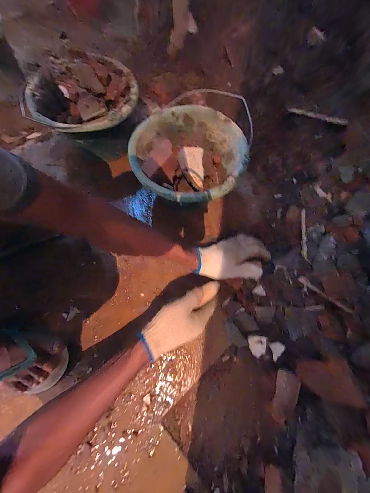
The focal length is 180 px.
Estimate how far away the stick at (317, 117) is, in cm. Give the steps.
Edge pixels: (287, 109), (348, 123)
True size ≈ 16.0 cm
Size in pixels = √((348 - 287)² + (123 - 109)²) = 63 px
Depth = focal length × true size / size in pixels = 180 × 16.0 / 63 = 45.7 cm
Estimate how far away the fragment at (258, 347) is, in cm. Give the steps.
Edge pixels: (257, 335), (257, 358)
True size ≈ 5.5 cm
Size in pixels = 358 - 335 = 23 px
Depth = focal length × true size / size in pixels = 180 × 5.5 / 23 = 43.0 cm
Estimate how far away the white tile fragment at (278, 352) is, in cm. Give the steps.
Edge pixels: (275, 342), (275, 362)
True size ≈ 4.9 cm
Size in pixels = 362 - 342 = 20 px
Depth = focal length × true size / size in pixels = 180 × 4.9 / 20 = 44.1 cm
